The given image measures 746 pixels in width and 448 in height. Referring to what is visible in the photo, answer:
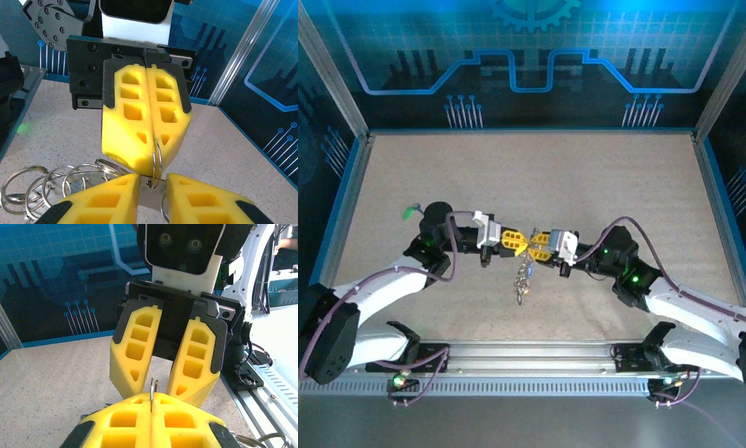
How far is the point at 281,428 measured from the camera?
303 mm

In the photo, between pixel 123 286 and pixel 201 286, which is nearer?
pixel 201 286

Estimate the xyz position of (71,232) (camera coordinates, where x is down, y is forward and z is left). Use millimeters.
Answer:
(-340, 590, 255)

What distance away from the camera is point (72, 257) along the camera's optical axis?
62.8 centimetres

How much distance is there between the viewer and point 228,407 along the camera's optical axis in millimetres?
353

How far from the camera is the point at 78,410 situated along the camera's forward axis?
1.304 ft

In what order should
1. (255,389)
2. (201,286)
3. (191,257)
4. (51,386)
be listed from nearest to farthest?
(191,257)
(201,286)
(255,389)
(51,386)

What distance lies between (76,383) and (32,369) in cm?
19.8

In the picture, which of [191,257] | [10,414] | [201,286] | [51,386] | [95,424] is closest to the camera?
[95,424]

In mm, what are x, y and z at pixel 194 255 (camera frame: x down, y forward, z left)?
(-51, 114, -29)

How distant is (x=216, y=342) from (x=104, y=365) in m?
0.46

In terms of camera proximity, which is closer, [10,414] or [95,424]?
[95,424]

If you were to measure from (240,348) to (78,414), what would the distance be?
0.39m

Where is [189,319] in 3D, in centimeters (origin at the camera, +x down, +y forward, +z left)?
(-1.1, 12.5, -2.8)

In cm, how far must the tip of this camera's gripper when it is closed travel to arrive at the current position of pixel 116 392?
36.4

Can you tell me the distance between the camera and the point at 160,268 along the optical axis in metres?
0.15

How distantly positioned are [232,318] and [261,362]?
375mm

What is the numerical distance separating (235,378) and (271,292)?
1.550ft

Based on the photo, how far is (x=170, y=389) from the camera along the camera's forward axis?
0.10 m

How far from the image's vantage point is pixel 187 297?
135 millimetres

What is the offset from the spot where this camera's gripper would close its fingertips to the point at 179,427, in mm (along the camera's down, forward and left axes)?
(2, -21, -11)

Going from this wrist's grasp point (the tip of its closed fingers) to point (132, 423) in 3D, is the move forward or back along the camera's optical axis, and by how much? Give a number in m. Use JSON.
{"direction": "back", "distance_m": 0.021}

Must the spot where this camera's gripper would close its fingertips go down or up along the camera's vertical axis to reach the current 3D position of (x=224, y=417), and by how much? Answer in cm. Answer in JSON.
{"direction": "down", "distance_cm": 11.8}

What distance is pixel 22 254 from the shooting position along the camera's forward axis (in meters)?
0.61

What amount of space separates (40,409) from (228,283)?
1.526 ft

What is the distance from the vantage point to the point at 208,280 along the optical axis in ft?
0.47

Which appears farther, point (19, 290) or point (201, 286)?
point (19, 290)
